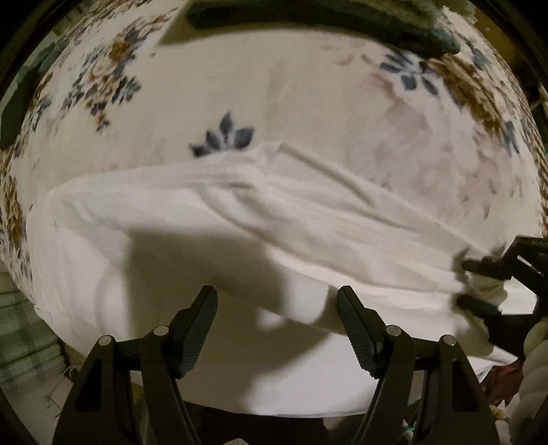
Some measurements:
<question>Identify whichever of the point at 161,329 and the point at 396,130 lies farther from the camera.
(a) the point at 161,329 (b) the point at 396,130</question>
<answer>(b) the point at 396,130</answer>
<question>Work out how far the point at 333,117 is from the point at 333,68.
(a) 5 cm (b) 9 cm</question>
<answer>(a) 5 cm</answer>
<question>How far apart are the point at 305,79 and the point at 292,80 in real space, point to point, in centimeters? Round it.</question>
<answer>1 cm</answer>
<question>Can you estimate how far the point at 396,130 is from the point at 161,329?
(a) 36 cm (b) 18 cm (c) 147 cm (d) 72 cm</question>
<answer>(b) 18 cm</answer>
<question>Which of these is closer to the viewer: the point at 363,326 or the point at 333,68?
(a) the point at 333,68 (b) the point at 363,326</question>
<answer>(b) the point at 363,326</answer>
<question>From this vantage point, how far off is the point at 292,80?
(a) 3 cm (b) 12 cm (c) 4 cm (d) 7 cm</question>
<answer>(b) 12 cm</answer>
